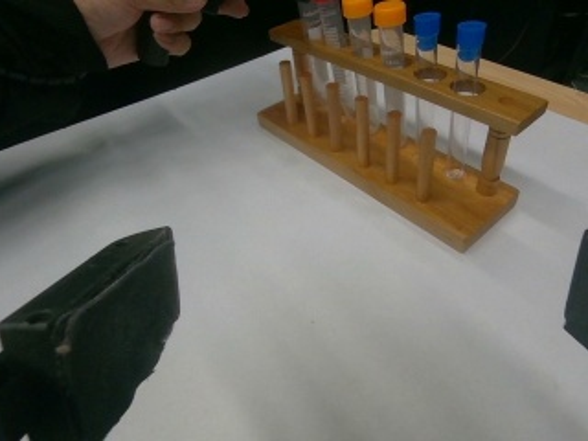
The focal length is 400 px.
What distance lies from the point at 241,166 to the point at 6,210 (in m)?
0.20

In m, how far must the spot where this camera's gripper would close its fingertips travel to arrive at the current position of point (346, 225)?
0.18

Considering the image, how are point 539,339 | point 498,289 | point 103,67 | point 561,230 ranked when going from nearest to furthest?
point 539,339, point 498,289, point 561,230, point 103,67

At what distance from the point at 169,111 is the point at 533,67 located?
144.8cm

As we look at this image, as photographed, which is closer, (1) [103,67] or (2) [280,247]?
(2) [280,247]

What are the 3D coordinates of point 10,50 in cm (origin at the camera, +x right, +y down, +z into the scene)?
(-19.9, -12.0, 30.0)

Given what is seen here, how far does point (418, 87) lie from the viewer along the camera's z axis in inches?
10.18

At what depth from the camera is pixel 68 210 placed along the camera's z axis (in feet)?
1.14

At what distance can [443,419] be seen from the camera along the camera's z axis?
0.621ft

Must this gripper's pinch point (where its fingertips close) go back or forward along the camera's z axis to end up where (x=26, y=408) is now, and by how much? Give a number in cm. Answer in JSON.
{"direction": "back", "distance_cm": 5.0}

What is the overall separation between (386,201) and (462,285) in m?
0.09

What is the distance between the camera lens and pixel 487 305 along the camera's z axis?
22.9 cm

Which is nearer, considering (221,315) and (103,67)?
(221,315)

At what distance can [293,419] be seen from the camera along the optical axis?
0.659 ft

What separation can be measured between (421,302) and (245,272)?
0.384ft

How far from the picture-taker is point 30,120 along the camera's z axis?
339mm

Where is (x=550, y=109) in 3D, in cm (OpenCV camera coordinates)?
(27.6, -12.0, 40.5)

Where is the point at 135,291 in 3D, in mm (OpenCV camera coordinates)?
(-28, 13, 74)

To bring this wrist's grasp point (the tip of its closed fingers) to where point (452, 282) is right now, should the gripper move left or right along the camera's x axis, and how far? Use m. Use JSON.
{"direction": "right", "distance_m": 0.082}

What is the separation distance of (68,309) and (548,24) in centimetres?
167.7

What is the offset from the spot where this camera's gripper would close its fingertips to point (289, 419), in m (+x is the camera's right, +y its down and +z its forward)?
(-0.021, 0.094, 0.090)

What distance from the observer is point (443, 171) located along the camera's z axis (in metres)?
0.30

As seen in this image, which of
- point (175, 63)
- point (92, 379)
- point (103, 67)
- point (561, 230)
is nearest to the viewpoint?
point (92, 379)

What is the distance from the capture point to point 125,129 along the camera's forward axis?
1.433 ft

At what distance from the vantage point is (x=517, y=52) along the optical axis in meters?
1.35

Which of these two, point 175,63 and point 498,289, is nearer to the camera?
point 498,289

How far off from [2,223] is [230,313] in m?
0.23
